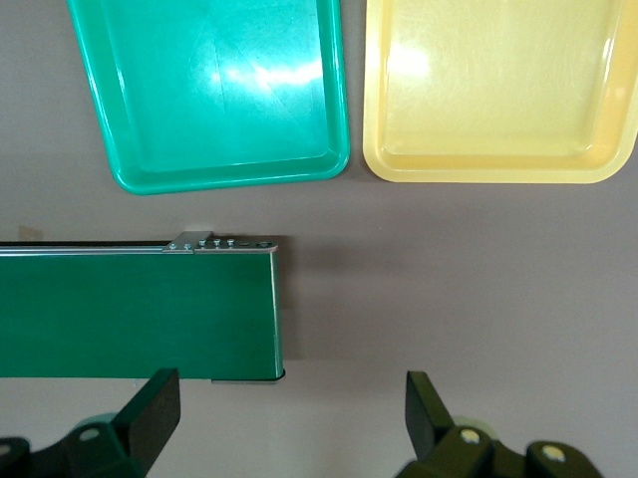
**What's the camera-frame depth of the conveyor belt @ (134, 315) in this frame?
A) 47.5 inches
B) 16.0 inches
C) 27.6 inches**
B) 16.0 inches

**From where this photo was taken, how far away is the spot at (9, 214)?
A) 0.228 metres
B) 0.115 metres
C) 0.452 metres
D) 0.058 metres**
C) 0.452 metres

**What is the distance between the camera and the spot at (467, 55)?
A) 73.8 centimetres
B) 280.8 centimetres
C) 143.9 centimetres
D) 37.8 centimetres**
D) 37.8 centimetres

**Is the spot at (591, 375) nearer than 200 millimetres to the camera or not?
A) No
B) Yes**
A) No

